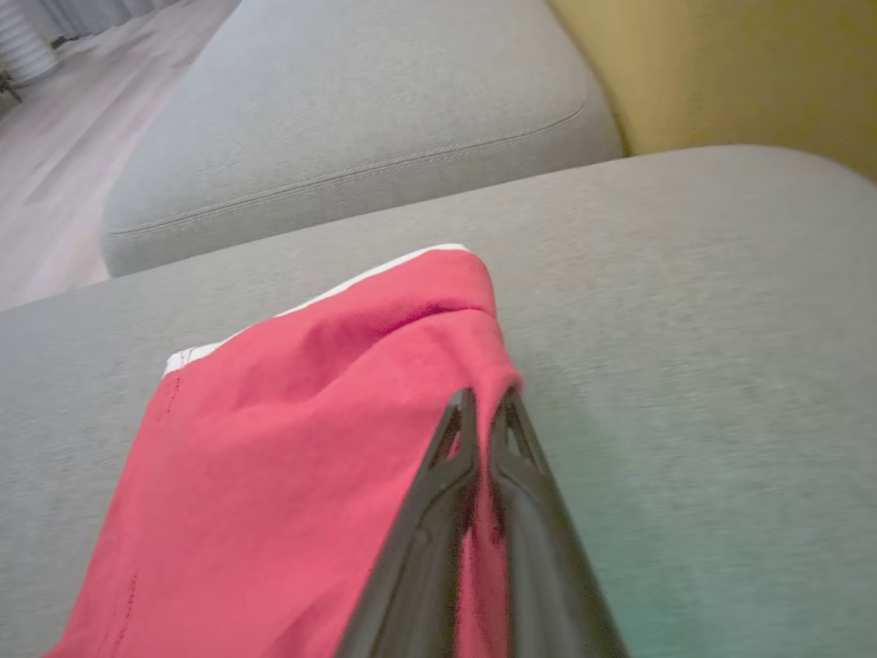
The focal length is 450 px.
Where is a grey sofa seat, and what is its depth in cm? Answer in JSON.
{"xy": [357, 106], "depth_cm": 43.8}
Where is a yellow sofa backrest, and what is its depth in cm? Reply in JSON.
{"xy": [853, 80], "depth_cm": 33.6}
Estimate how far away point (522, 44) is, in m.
0.477
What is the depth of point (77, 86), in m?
2.004
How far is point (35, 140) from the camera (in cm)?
168.7
